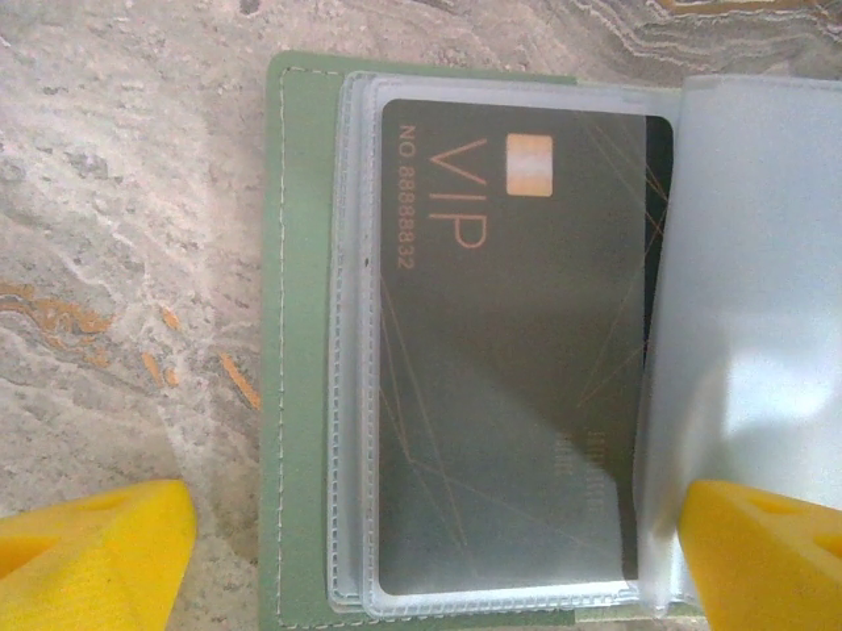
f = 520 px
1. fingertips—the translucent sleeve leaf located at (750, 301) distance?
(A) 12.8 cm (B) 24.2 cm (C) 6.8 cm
C
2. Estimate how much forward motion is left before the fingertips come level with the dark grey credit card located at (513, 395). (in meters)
0.007 m
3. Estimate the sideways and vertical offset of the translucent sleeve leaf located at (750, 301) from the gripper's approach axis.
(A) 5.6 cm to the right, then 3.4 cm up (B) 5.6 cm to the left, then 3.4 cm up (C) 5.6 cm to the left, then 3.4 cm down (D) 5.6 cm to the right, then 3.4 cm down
A
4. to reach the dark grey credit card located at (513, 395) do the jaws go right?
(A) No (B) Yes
B
